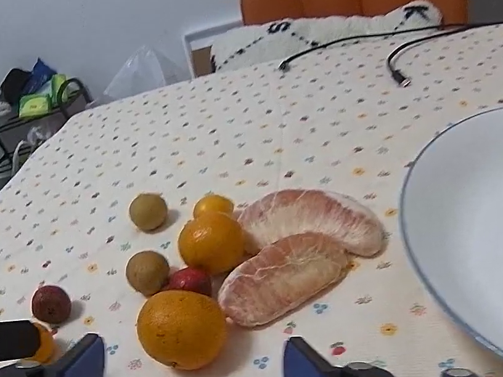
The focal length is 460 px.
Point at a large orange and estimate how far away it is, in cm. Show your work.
Location: (180, 328)
Edges: (137, 319), (225, 339)
Span in the image = √((225 - 137)² + (339 - 319)²) = 90 px
Actual span ≈ 4.3 cm
Depth = focal length × actual span / span in the image = 460 × 4.3 / 90 = 22.0 cm
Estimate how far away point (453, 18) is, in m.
0.64
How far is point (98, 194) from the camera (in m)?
0.41
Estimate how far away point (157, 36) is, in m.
1.74
